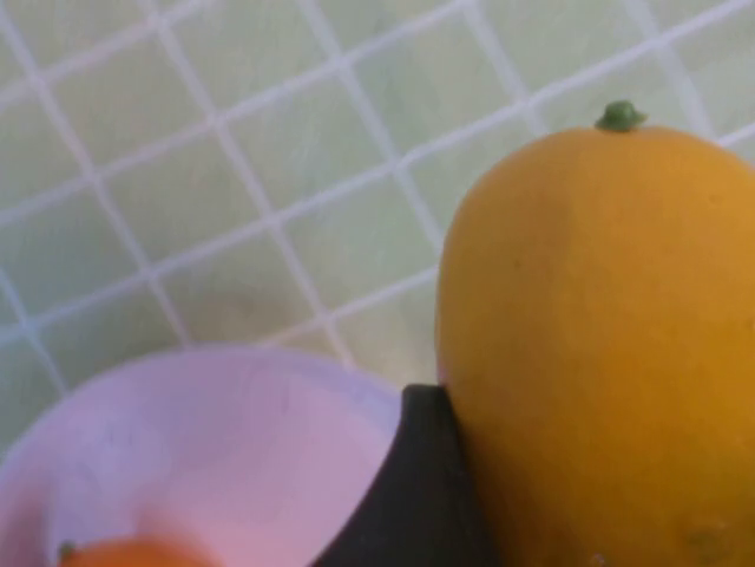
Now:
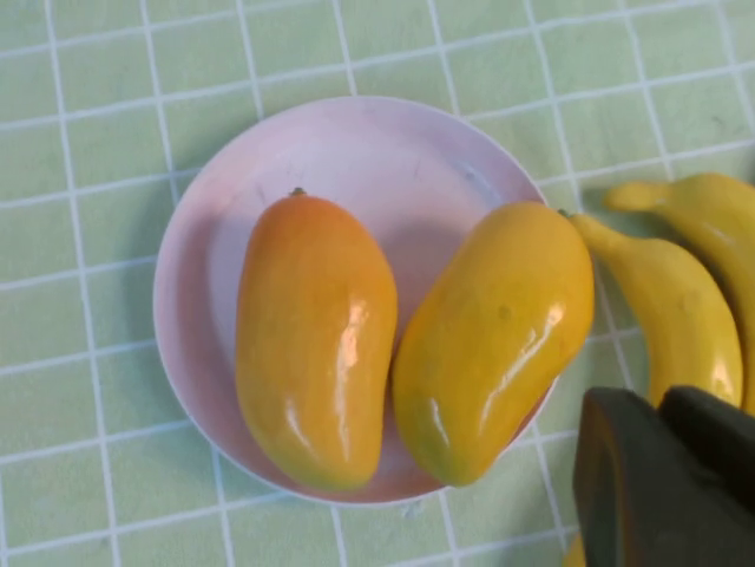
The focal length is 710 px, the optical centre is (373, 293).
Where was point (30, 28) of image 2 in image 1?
out of view
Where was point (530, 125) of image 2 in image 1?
[415, 304]
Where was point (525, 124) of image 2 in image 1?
[408, 304]
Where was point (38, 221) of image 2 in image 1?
out of view
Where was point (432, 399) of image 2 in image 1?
out of view
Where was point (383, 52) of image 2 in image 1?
[185, 238]
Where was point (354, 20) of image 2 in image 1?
[129, 197]
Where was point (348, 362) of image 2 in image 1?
out of view
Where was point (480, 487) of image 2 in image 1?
out of view
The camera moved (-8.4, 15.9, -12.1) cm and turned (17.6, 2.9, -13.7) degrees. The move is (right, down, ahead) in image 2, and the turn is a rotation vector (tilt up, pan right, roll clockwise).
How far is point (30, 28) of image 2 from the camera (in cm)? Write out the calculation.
Match in image 1: out of view, so can't triangulate
Depth: about 36.3 cm
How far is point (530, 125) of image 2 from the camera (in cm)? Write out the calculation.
Match in image 1: (415, 304)
Lens distortion: small
With the camera's turn undone = (415, 304) rotated by (-17.6, -2.9, 13.7) degrees = (349, 534)
Parallax in y = 534 - 125 = 409 px
Pixels from centre = 534 - 293 = 241 px
Depth = (focal length * move down - pixels from centre * move ahead) / parallax = (710 * 15.9 - 241 * (-12.1)) / 409 = (11289 - (-2916.1)) / 409 = 14205.1 / 409 = 34.7 cm
